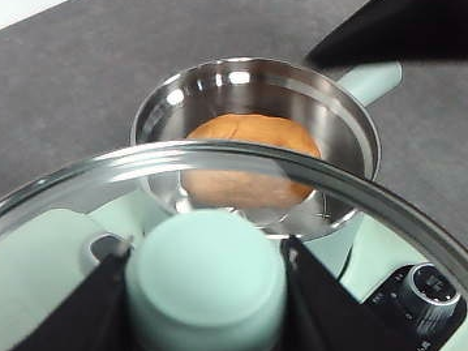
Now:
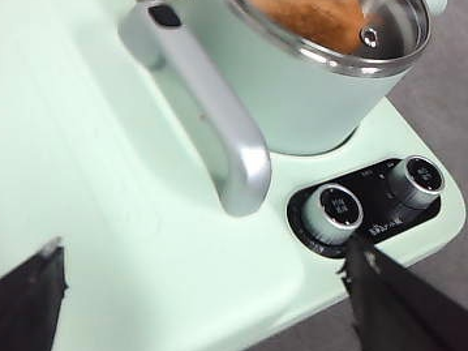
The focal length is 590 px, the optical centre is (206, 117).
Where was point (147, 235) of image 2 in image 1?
out of view
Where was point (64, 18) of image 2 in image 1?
hidden
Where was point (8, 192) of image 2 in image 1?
out of view
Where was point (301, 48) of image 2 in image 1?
hidden
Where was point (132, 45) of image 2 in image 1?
hidden
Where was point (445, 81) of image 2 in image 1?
[441, 118]
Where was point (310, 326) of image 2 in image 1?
out of view
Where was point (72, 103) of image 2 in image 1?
out of view
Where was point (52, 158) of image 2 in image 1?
out of view
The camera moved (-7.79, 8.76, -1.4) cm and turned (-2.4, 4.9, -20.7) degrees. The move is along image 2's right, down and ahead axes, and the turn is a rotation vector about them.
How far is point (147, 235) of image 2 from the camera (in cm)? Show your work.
In image 1: out of view, so can't triangulate
Estimated depth ≈ 28.3 cm
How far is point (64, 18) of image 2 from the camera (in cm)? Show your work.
In image 1: hidden, so can't triangulate
Estimated depth ≈ 36.8 cm
